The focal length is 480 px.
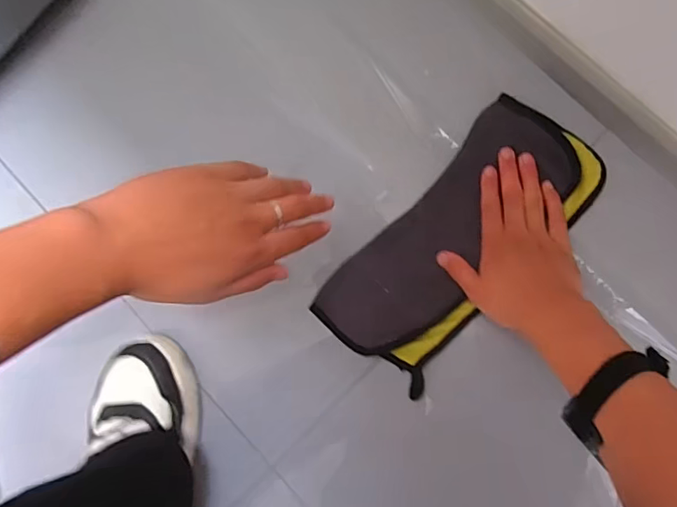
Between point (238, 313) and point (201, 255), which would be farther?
point (238, 313)

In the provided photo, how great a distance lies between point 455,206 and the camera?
49.3 cm

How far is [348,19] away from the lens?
1.492m

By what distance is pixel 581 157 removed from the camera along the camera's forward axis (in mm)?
452

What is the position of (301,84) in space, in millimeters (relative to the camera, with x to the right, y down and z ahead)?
(-102, -532, 1544)

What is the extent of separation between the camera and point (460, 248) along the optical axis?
49.2 centimetres

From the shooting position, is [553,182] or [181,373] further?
[181,373]

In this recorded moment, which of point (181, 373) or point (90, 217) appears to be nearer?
point (90, 217)

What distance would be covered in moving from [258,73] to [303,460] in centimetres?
120.5

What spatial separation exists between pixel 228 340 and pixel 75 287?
0.313m

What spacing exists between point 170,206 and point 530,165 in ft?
1.103

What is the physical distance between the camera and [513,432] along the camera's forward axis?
0.536 m

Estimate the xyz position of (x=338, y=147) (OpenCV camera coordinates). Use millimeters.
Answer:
(13, -358, 1638)

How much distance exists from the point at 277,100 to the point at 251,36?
0.611 feet

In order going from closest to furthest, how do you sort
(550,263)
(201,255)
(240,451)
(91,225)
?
(91,225)
(201,255)
(550,263)
(240,451)

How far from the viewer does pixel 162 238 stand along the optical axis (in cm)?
33.0

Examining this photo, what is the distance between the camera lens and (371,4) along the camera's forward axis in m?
1.463

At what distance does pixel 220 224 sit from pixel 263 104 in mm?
1203

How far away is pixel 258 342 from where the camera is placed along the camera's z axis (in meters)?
0.583

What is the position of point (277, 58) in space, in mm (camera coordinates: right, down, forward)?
(-172, -589, 1494)

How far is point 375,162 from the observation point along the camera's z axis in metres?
1.775

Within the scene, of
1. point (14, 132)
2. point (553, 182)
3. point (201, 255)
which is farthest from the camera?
point (14, 132)

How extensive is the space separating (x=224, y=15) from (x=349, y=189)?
70.2 cm
